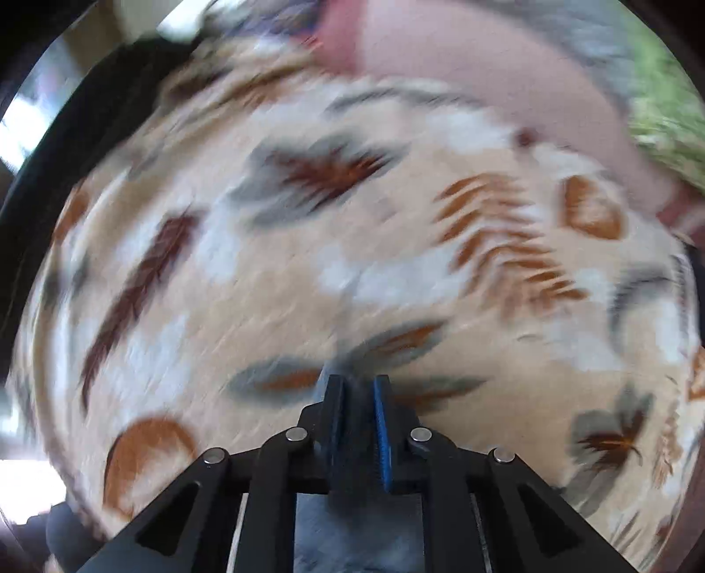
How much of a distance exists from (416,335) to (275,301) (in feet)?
0.325

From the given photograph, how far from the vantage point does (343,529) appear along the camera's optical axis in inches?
5.21

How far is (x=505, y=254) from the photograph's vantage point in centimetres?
19.8

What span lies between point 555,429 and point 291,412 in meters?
0.200

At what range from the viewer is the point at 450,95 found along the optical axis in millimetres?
276

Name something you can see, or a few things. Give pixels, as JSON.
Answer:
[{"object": "green patterned cloth", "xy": [661, 119]}]

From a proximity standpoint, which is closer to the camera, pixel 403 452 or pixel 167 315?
pixel 403 452

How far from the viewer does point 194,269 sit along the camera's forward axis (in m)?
0.188

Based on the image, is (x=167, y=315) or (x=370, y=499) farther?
(x=167, y=315)

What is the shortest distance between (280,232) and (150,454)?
8.09 inches

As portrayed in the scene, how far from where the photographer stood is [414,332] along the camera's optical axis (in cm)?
17.8

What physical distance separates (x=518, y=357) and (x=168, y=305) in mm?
272

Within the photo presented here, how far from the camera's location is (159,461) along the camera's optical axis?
0.457 ft

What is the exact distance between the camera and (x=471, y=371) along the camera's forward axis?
17.0cm

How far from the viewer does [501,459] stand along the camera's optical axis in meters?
0.063

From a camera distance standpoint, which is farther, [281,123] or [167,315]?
[281,123]

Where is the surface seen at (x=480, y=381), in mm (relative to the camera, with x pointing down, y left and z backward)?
(48, -84, -168)

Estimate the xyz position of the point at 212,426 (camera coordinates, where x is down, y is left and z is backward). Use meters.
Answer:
(0.079, 0.098, -0.154)
